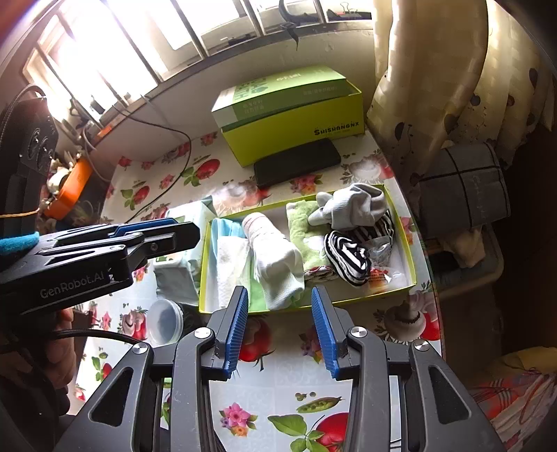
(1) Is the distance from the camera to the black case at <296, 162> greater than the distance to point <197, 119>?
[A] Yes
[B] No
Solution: B
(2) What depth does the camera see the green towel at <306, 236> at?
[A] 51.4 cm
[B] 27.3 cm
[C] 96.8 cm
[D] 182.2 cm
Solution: B
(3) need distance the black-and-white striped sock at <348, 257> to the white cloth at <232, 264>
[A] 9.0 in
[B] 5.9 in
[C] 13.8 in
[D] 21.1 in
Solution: B
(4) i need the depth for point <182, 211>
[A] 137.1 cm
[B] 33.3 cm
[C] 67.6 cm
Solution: B
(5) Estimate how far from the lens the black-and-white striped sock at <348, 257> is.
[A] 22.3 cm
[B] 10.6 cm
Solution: A
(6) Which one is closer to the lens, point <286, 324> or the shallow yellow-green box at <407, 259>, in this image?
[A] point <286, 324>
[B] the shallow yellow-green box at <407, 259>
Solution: B
